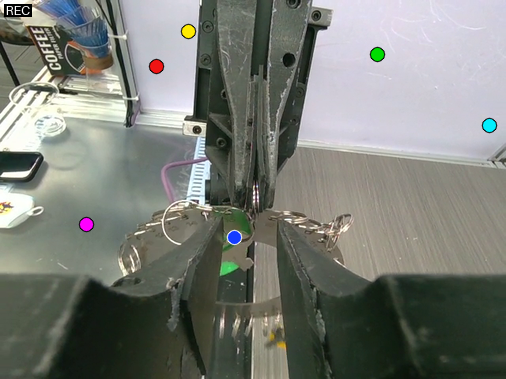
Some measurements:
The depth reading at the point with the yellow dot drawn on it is 62 centimetres.
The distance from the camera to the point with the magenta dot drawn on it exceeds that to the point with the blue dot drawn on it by 40 centimetres.
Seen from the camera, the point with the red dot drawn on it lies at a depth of 68 centimetres.
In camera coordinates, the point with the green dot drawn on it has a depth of 67 centimetres.
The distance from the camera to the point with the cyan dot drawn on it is 82 centimetres.
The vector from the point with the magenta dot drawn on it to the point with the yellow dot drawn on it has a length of 42 centimetres.
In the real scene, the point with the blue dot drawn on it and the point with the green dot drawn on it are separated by 66 centimetres, point to point.
